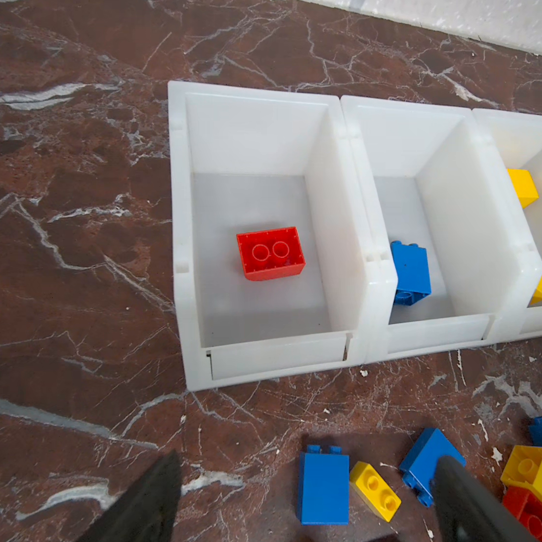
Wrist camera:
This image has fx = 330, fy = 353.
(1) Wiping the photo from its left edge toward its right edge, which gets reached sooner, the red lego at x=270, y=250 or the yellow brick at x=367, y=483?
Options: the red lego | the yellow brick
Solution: the red lego
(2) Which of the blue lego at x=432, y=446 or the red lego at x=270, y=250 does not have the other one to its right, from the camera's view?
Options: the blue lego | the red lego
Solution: the blue lego
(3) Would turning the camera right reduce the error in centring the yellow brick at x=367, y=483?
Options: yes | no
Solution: yes
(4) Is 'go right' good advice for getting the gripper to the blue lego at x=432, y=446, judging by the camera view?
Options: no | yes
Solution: yes
